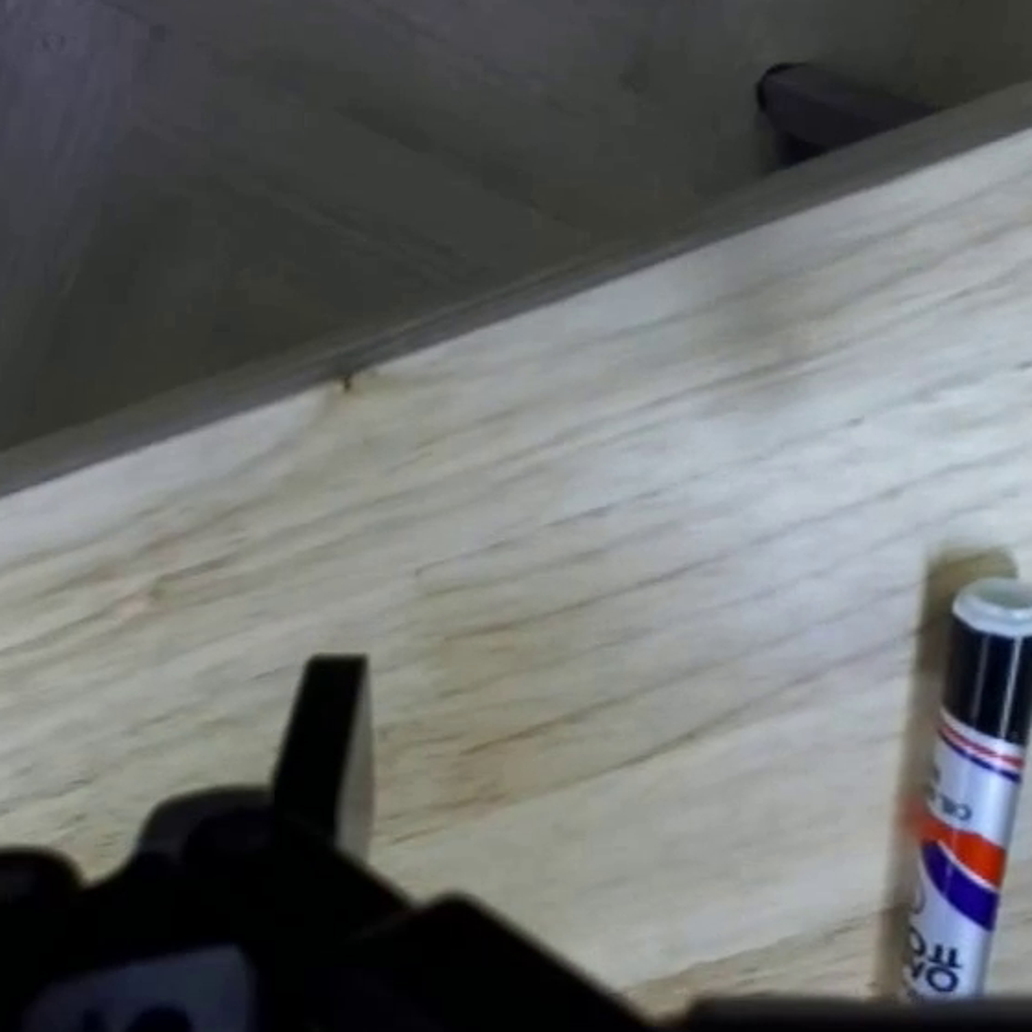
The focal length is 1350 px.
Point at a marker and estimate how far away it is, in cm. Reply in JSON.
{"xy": [973, 800], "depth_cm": 23.8}
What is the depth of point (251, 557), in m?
0.226
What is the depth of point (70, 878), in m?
0.110
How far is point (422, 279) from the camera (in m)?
0.901
